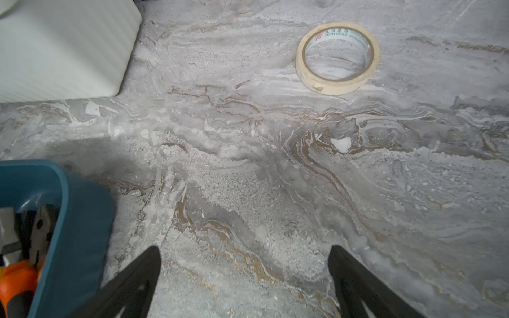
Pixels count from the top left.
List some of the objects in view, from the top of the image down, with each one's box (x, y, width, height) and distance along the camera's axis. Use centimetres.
- masking tape roll: [296, 22, 84, 73]; 23.4 cm
- blue plastic bin: [0, 160, 114, 158]; 16.0 cm

